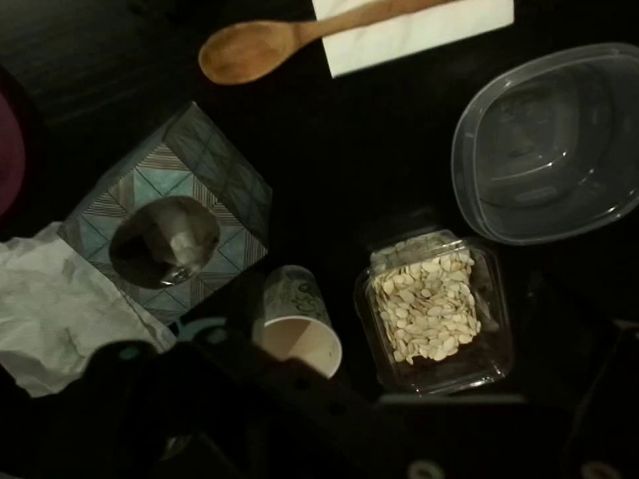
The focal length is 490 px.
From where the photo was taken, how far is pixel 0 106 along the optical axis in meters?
0.417

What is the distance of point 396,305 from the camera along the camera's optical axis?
0.517m

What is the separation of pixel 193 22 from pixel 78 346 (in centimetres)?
37.3

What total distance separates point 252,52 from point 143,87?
10.3 centimetres

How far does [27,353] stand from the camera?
21.43 inches

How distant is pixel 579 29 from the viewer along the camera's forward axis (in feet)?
1.448

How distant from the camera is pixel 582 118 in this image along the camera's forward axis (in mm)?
463

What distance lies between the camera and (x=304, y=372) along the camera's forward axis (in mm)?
95

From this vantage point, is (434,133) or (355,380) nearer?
(434,133)

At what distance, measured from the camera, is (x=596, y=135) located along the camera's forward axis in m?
0.456

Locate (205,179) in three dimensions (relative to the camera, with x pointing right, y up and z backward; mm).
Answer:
(-83, 44, -350)

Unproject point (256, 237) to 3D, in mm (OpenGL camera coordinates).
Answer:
(-47, 1, -364)

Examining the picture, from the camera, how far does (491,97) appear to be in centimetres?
38.0

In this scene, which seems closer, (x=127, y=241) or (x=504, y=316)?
(x=127, y=241)

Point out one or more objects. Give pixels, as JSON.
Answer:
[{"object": "clear plastic container", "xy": [446, 377]}]

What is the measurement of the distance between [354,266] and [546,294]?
0.383 metres

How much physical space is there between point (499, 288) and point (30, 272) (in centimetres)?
47.3

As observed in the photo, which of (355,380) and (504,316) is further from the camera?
(355,380)
